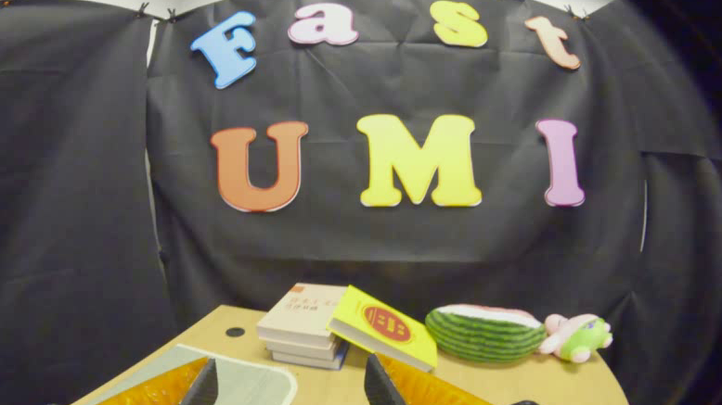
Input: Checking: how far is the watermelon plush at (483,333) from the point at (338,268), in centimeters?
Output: Roughly 48.8cm.
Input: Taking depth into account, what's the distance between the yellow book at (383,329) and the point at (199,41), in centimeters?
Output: Roughly 131.9cm.
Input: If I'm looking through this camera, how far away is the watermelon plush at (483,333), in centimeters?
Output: Roughly 57.6cm.
